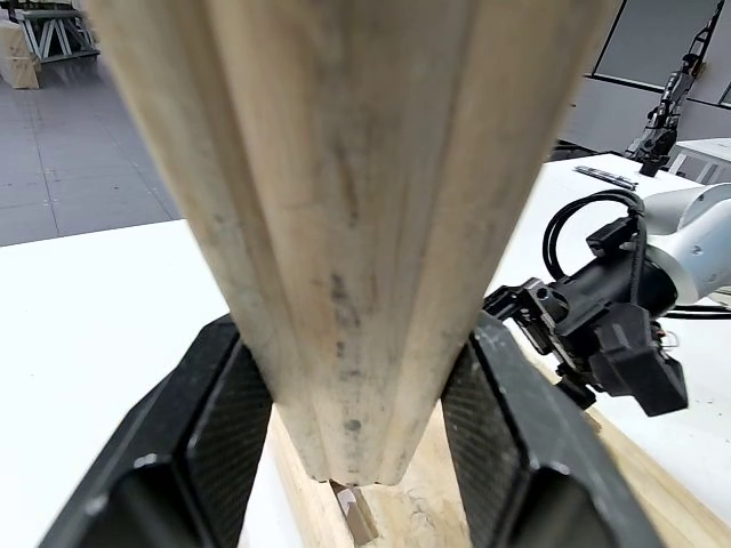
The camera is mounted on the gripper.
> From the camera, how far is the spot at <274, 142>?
3.7 cm.
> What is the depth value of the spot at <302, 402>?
8.0 cm.
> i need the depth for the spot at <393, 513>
19.1 cm.
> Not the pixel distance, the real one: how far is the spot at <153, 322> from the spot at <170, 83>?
32.8 cm.
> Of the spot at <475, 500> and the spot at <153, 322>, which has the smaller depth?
The spot at <475, 500>.
